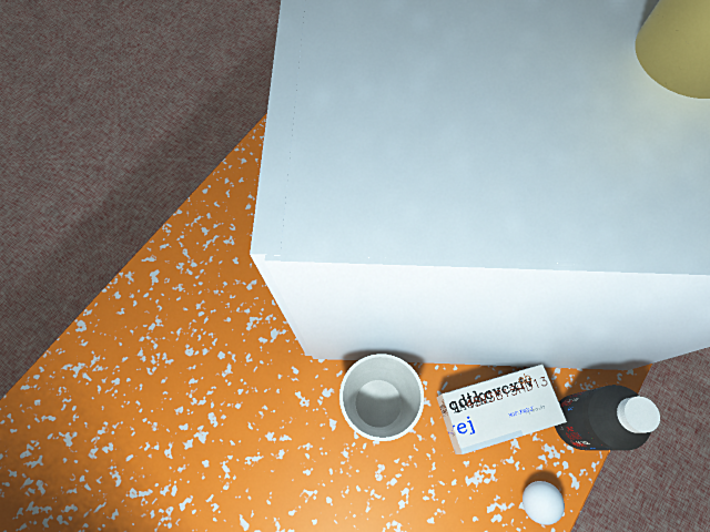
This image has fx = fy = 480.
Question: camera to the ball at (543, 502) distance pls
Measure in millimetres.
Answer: 473 millimeters.

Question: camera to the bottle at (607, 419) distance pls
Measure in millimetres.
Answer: 440 millimeters.

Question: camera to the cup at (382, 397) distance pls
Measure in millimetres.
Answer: 542 millimeters.

